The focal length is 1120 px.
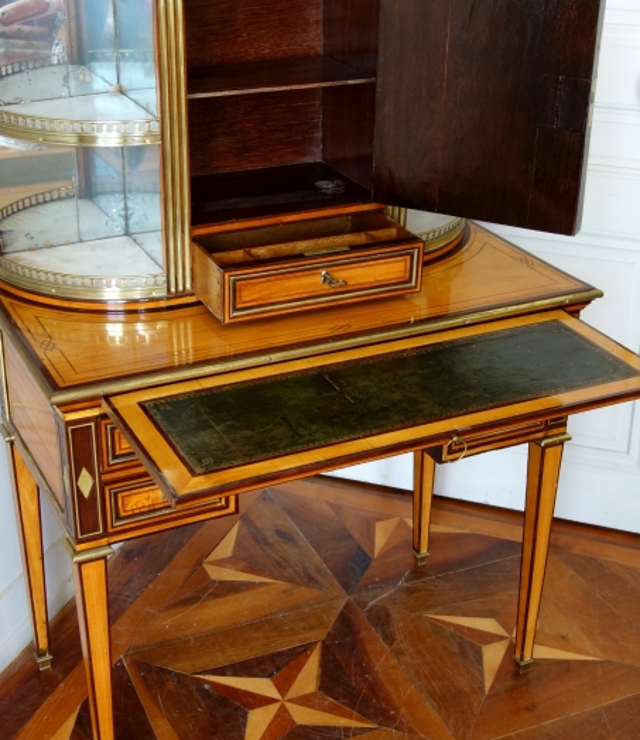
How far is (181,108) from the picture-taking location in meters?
1.51

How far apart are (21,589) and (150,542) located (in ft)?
1.13

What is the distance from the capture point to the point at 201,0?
1.80 metres

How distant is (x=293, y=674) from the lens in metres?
1.93

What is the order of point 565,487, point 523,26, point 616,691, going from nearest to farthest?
point 523,26
point 616,691
point 565,487

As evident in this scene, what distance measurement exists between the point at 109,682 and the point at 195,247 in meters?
0.63

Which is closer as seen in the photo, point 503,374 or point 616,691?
point 503,374

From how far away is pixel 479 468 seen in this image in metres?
2.41

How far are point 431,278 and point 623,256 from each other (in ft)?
1.92

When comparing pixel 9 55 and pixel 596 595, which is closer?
pixel 9 55

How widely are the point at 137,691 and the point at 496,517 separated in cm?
89

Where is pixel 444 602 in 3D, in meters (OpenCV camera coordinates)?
(0.24, 0.44, 2.13)

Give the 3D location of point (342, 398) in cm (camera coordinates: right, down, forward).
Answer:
(3, 4, 145)

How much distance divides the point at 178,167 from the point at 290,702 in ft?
3.00

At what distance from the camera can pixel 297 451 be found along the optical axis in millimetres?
1323

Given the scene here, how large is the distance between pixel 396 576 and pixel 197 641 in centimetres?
42

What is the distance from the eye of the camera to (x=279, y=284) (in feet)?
5.12

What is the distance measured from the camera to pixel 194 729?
1.81 meters

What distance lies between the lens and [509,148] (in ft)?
5.15

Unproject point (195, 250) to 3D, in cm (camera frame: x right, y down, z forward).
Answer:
(-18, -17, 159)

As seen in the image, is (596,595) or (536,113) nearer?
(536,113)

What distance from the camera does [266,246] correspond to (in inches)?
64.8

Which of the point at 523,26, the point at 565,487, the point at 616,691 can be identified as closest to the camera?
the point at 523,26
